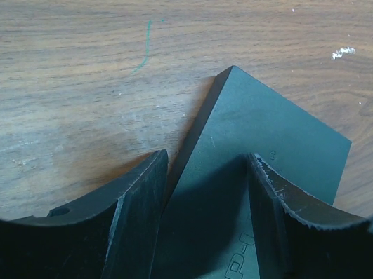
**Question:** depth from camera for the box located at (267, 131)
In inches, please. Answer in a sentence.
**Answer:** The depth of the box located at (267, 131) is 6.1 inches.

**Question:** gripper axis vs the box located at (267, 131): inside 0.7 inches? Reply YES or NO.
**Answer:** NO

